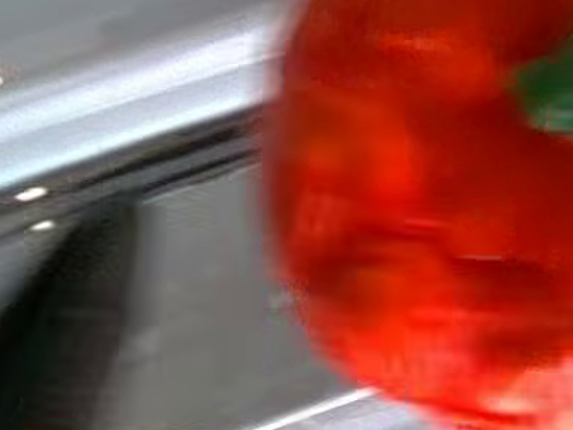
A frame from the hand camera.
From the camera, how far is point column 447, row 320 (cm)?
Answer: 10.4 centimetres
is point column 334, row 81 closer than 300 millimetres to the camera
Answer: Yes
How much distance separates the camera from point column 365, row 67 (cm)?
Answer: 10.4 centimetres
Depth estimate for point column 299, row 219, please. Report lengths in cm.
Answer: 11.1 centimetres
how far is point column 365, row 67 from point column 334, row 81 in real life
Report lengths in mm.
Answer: 4 millimetres
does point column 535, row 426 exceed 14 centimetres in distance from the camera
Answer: No
